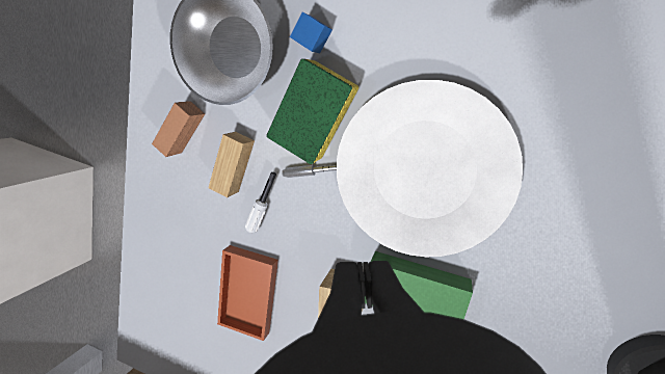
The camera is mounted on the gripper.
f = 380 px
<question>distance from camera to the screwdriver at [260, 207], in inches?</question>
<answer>18.5 in or so.</answer>
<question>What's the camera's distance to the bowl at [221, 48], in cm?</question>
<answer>Estimated at 44.4 cm.</answer>
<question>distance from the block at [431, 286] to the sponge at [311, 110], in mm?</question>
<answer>roughly 232 mm</answer>
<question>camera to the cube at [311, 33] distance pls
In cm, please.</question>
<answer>Roughly 38.6 cm.</answer>
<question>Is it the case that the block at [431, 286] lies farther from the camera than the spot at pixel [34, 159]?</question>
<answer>Nope.</answer>
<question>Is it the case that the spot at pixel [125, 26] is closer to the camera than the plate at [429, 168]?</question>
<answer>Nope.</answer>
